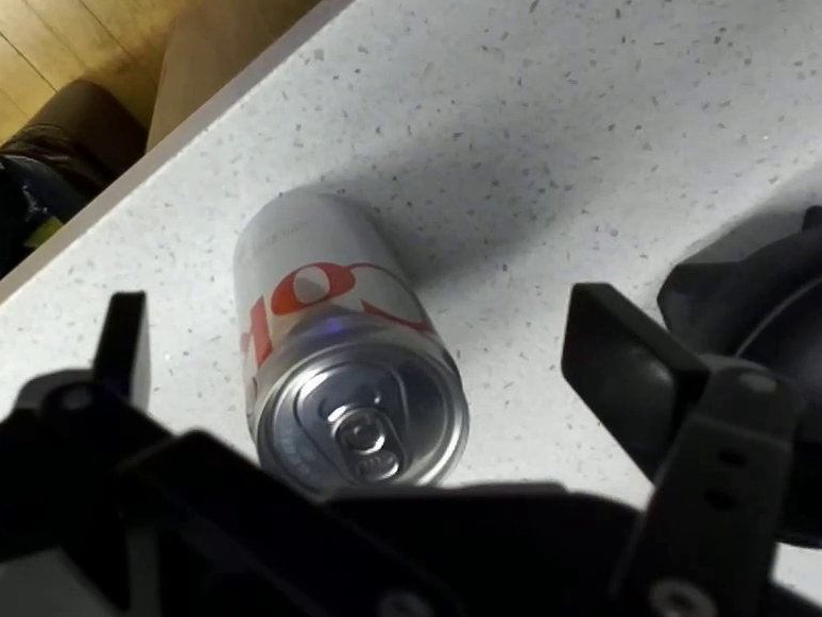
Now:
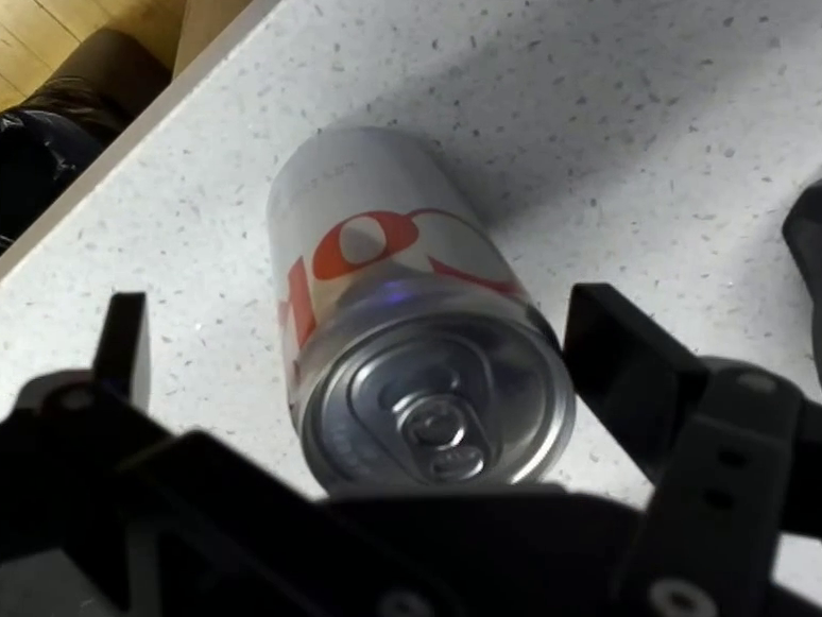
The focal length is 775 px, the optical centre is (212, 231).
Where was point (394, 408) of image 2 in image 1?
[330, 417]
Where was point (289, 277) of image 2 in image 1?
[251, 313]
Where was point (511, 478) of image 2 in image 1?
[419, 480]
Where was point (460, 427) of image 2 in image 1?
[380, 435]
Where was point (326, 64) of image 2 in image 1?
[289, 140]
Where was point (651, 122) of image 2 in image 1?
[551, 204]
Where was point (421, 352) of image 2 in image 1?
[352, 373]
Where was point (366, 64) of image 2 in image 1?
[322, 142]
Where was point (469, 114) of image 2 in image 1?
[405, 188]
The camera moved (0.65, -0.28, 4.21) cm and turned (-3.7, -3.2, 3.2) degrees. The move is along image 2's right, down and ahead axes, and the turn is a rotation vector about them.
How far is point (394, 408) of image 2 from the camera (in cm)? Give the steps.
In image 1: (330, 417)
Lens distortion: small
Without the rotation = (330, 417) rotated by (3.7, 3.2, -3.2) degrees = (382, 358)
Shift in y = 358 - 408 = -50 px
Pixels from centre = 358 - 231 = 127 px
Depth = (focal length · move down - pixels from centre · move ahead) / shift = (775 · (-0.28) - 127 · 4.21) / (-50) = (-217 - 534.67) / (-50) = -751.67 / (-50) = 15.0 cm
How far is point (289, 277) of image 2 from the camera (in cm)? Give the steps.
In image 1: (251, 313)
Lens distortion: small
Without the rotation = (251, 313) rotated by (3.7, 3.2, -3.2) degrees = (297, 259)
Shift in y = 259 - 277 = -18 px
Pixels from centre = 259 - 231 = 28 px
Depth = (focal length · move down - pixels from centre · move ahead) / shift = (775 · (-0.28) - 28 · 4.21) / (-18) = (-217 - 117.88) / (-18) = -334.88 / (-18) = 18.6 cm
